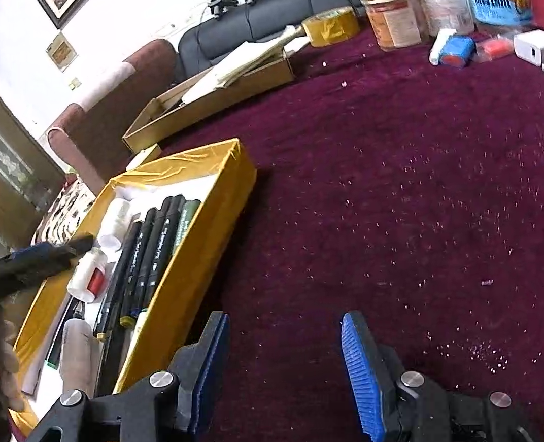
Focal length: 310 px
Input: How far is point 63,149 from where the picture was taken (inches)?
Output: I'd say 47 inches.
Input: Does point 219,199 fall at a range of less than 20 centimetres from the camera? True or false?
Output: False.
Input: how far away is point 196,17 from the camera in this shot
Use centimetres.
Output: It's 158 centimetres away.
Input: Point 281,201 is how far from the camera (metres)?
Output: Maybe 0.26 metres.
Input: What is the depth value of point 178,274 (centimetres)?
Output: The camera is 21 centimetres from point 178,274.
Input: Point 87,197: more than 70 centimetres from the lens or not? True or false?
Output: True.
